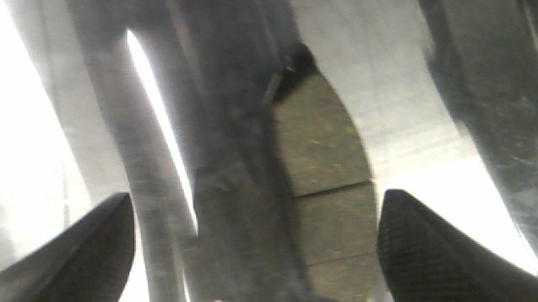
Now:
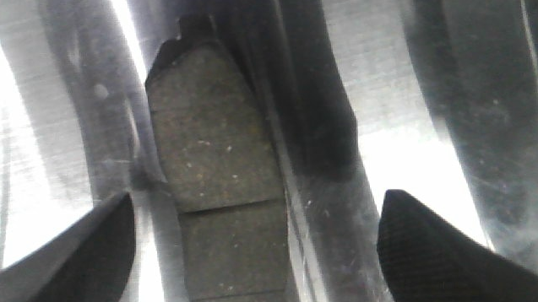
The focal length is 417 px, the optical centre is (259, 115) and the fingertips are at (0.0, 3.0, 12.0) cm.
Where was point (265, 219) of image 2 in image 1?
[360, 197]
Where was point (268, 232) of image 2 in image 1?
[362, 207]
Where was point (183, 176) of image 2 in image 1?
[299, 168]
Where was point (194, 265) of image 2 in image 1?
[309, 236]
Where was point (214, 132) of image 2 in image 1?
[321, 133]
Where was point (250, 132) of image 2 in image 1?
[346, 131]
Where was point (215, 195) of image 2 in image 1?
[323, 180]
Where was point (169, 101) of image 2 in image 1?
[289, 114]
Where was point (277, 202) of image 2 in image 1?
[368, 183]
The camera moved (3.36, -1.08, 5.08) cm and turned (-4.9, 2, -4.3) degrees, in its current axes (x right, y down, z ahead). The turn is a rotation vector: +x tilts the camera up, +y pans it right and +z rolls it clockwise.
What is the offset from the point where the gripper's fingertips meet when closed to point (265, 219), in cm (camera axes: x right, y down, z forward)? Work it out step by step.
In image 1: (360, 197)
Lens distortion: small
Without the rotation = (360, 197) rotated by (4.9, -2, 4.3) degrees = (339, 167)
Disparity in x = 339 − 265 = 74 px
Pixels from centre = 339 − 259 = 80 px
Depth = (focal length × move right − pixels from centre × move ahead) ÷ disparity = (417 × 3.36 − 80 × 5.08) ÷ 74 = (1401.12 − 406.4) ÷ 74 = 994.72 ÷ 74 = 13.4 cm
Right of the camera = (x − centre x) × depth ÷ focal length = (265 − 259) × 13.4 ÷ 417 = 0.2 cm
Down from the camera = (y − centre y) × depth ÷ focal length = (219 − 115) × 13.4 ÷ 417 = 3.3 cm
Offset = (right, down, depth) − fingertips = (0.2, 3.3, 13.4) − (0.0, 3.0, 12.0) = (0.2, 0.3, 1.4) cm
Would closing now pinch that exact spot? maybe
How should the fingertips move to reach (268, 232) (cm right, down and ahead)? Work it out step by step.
In image 1: (362, 207)
Lens distortion: small
Without the rotation = (362, 207) rotated by (4.9, -2, 4.3) degrees = (340, 176)
Disparity in x = 340 − 268 = 72 px
Pixels from centre = 340 − 259 = 81 px
Depth = (focal length × move right − pixels from centre × move ahead) ÷ disparity = (417 × 3.36 − 81 × 5.08) ÷ 72 = (1401.12 − 411.48) ÷ 72 = 989.64 ÷ 72 = 13.7 cm
Right of the camera = (x − centre x) × depth ÷ focal length = (268 − 259) × 13.7 ÷ 417 = 0.3 cm
Down from the camera = (y − centre y) × depth ÷ focal length = (232 − 115) × 13.7 ÷ 417 = 3.8 cm
Offset = (right, down, depth) − fingertips = (0.3, 3.8, 13.7) − (0.0, 3.0, 12.0) = (0.3, 0.8, 1.7) cm
Would closing now pinch that exact spot? maybe
